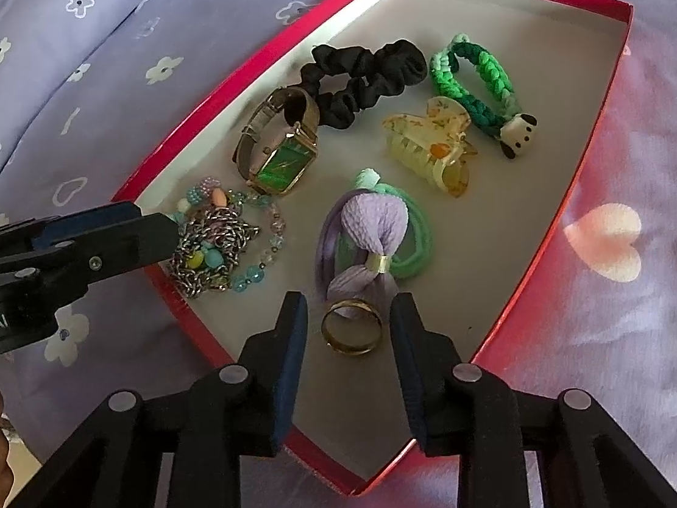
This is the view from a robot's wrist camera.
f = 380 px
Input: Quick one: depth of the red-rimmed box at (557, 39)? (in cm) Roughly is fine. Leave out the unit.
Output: 19
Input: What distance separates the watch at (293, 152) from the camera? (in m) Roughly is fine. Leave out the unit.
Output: 0.19
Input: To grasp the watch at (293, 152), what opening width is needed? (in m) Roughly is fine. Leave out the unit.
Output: 0.05
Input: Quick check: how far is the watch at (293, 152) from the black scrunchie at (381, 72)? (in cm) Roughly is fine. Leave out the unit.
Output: 6
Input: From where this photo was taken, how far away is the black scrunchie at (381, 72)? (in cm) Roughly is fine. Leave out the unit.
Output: 19
